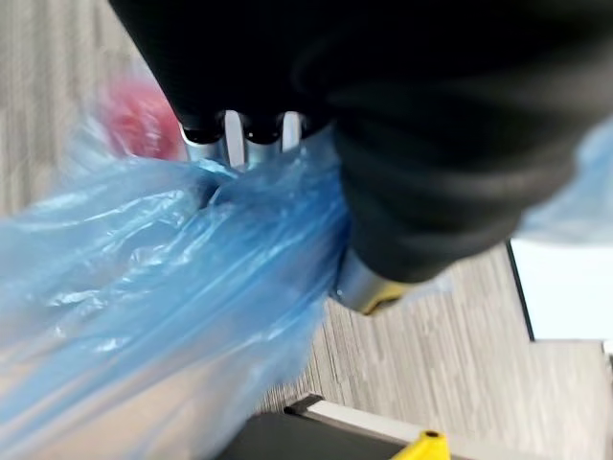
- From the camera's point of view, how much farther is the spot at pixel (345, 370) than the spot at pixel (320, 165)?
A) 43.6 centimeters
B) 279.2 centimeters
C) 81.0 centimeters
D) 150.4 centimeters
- C)
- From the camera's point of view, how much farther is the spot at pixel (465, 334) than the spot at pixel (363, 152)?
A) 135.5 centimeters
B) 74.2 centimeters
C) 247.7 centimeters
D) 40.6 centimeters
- A)
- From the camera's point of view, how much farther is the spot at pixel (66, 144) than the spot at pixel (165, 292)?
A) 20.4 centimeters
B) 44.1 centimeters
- B)
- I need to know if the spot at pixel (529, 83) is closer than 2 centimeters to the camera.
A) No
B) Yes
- A)
